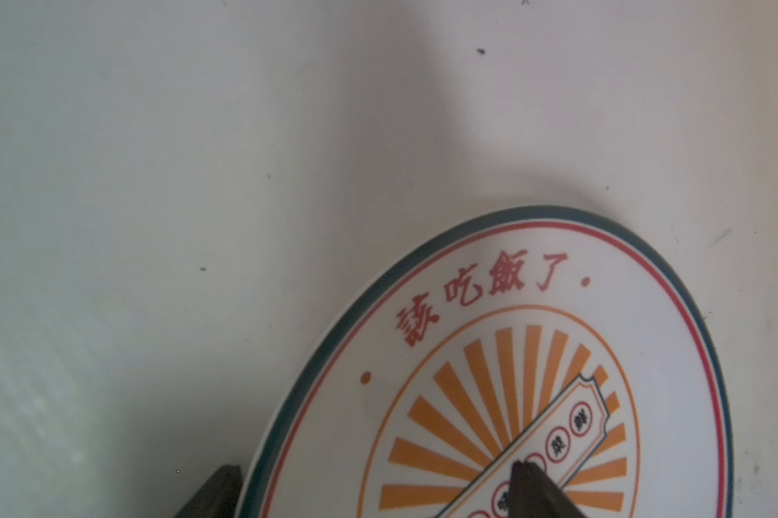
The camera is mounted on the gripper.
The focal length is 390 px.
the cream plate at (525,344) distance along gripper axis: 0.028 m
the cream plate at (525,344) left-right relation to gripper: right
